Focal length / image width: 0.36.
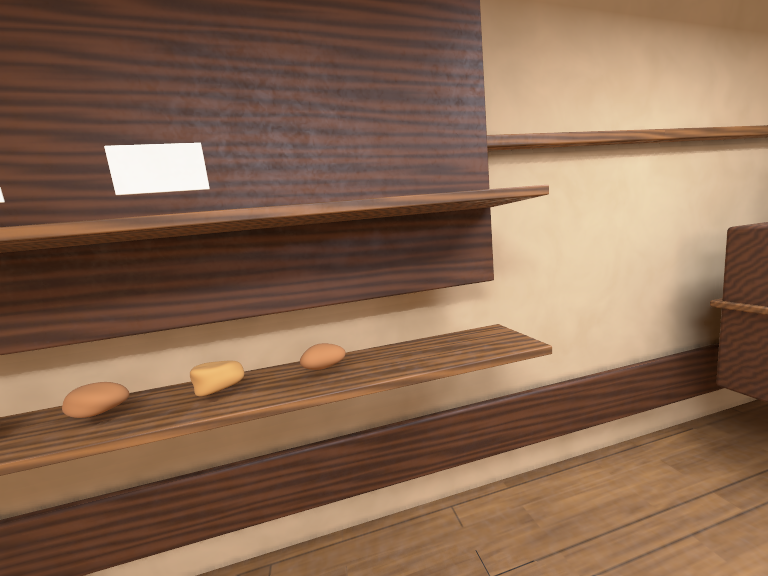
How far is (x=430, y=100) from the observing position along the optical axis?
4.223 ft

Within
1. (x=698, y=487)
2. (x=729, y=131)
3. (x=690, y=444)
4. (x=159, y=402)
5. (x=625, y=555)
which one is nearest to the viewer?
(x=159, y=402)

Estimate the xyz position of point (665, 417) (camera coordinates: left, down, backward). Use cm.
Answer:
(-202.0, 92.9, -216.1)

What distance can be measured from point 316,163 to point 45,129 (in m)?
0.88

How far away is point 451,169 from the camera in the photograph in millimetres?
1348

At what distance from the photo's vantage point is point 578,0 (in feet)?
5.23

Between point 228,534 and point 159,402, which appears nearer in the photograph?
point 159,402

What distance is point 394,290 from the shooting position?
1359 mm

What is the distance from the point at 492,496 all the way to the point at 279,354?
4.905 feet

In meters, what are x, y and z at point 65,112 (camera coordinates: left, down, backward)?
(1.068, -0.588, -1.010)

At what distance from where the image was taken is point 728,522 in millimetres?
1489

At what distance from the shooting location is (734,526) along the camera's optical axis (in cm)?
146.8

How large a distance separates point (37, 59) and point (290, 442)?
175.3cm

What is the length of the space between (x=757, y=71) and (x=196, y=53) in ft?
10.66

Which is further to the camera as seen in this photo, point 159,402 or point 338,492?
point 338,492

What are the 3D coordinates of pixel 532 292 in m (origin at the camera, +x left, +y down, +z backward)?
(-0.869, 0.026, -1.762)

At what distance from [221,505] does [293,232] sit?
1350 millimetres

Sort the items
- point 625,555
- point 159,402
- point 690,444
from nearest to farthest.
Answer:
point 159,402, point 625,555, point 690,444

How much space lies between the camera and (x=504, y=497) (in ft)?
5.78

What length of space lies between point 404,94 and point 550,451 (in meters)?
2.23

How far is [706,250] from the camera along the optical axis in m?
2.04

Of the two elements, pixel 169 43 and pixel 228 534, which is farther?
pixel 228 534

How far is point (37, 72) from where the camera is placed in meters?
0.98
